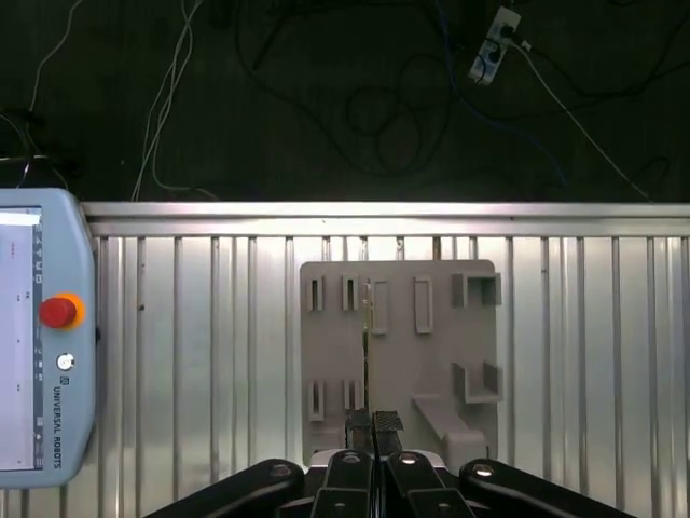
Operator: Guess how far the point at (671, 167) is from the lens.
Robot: Looks like 131.3 centimeters.
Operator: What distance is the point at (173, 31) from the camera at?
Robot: Its depth is about 130.9 centimeters.
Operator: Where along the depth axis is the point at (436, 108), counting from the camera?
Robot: I'd estimate 130.7 centimeters.
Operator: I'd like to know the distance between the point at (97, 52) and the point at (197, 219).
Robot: About 120.4 centimeters apart.
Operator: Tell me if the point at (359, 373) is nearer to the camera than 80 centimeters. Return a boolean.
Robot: true
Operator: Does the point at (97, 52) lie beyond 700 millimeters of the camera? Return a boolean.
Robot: true
